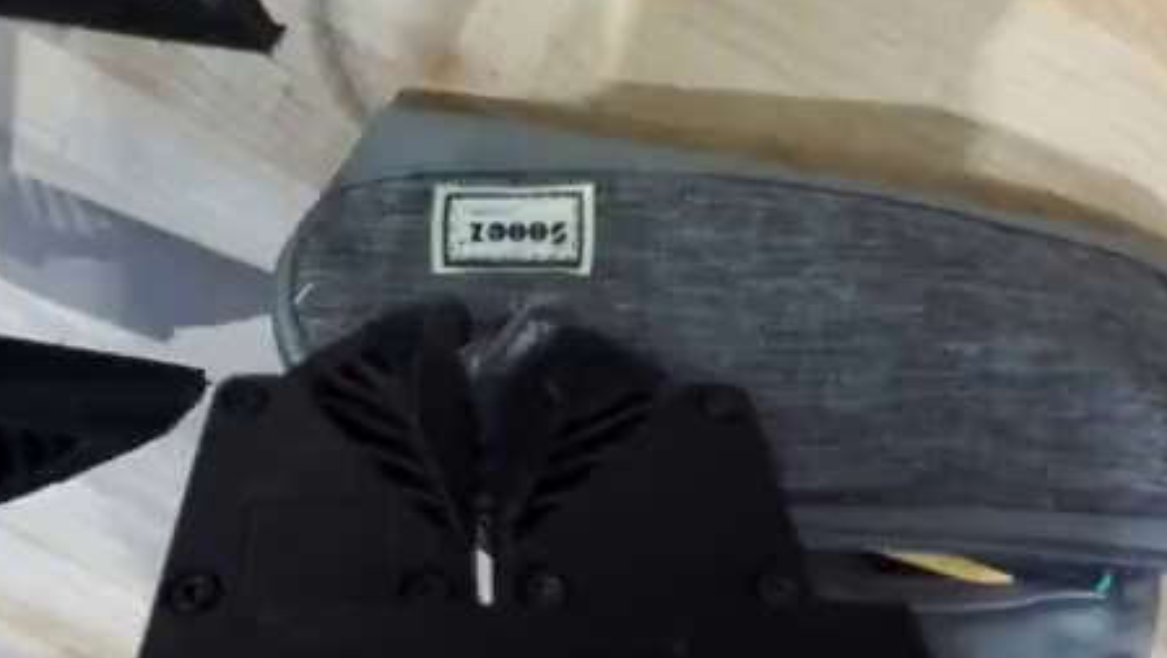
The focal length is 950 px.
1. With the gripper opened to 8 millimetres, will the white label seen at x=505, y=230 fit between the fingers? (Y/N)
N
2. How long is the white label seen at x=505, y=230 in actual size? Roughly is fine. Reply in plain English.
That's around 38 millimetres.
3. Camera distance of the white label seen at x=505, y=230? Roughly is fine. Reply in plain English.
219 millimetres, roughly.
